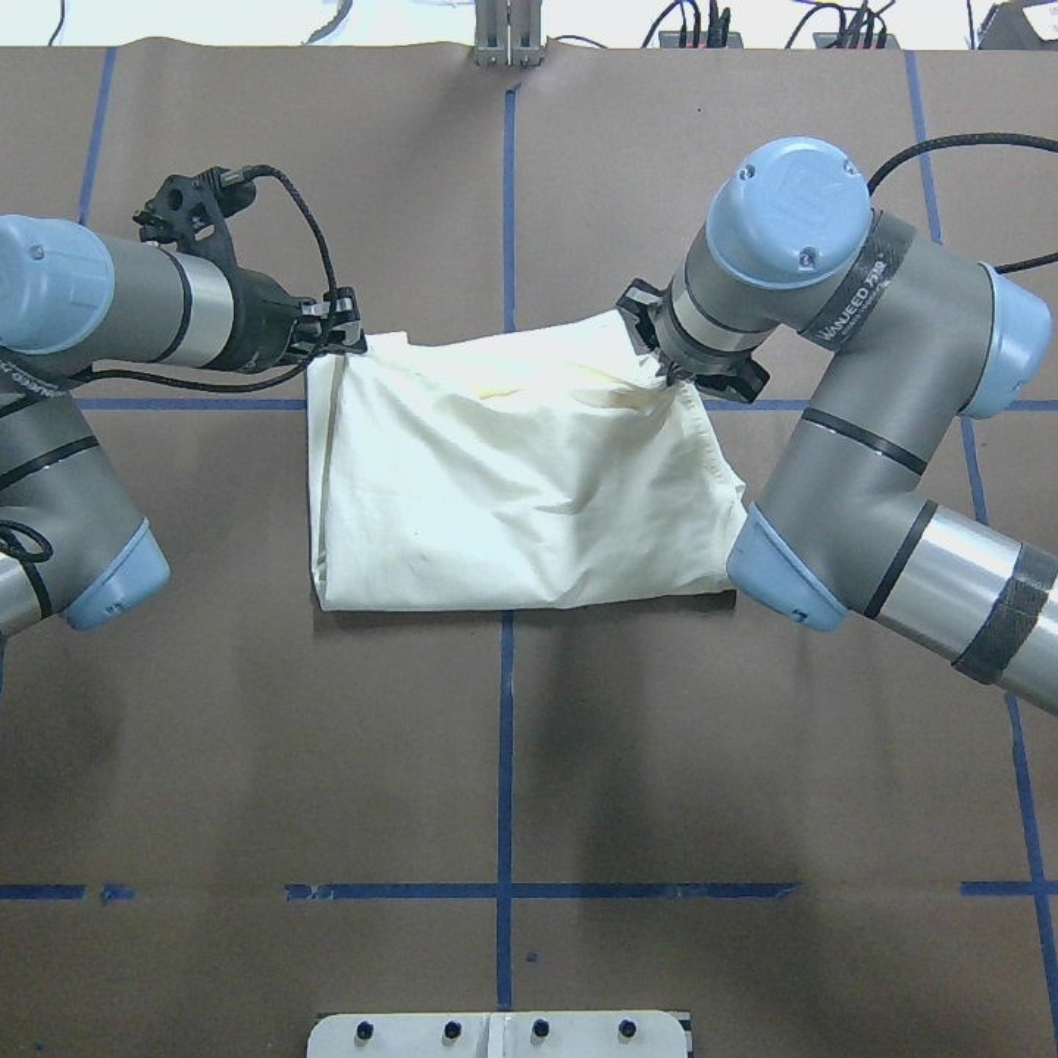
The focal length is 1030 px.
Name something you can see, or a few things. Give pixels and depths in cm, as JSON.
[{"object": "aluminium frame post", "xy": [507, 33], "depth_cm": 99.2}, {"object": "black power adapter box", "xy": [1008, 25], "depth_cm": 112.0}]
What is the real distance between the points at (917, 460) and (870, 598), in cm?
8.0
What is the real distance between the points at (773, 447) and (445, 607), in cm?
31.6
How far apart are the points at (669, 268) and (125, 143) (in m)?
0.534
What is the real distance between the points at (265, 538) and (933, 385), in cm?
53.9
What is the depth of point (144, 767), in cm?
78.7
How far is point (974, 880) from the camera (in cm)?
76.3
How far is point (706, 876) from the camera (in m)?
0.761
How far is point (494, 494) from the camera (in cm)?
85.1
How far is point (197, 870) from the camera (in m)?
0.760
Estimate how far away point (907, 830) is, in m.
0.777
